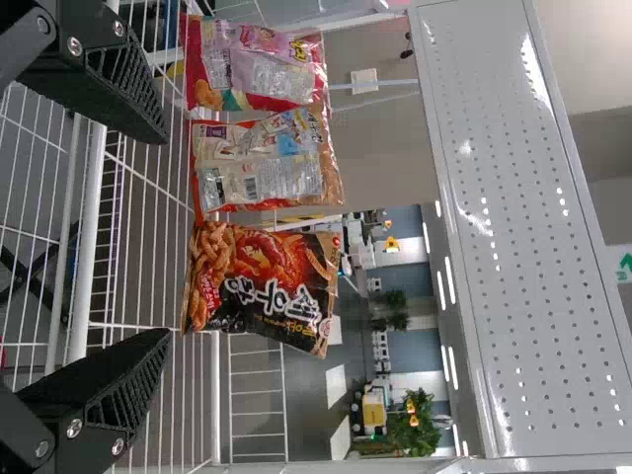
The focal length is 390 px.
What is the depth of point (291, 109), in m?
0.596
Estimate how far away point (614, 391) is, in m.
0.449
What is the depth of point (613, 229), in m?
2.215
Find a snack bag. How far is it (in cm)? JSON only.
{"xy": [267, 283], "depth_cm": 49.7}
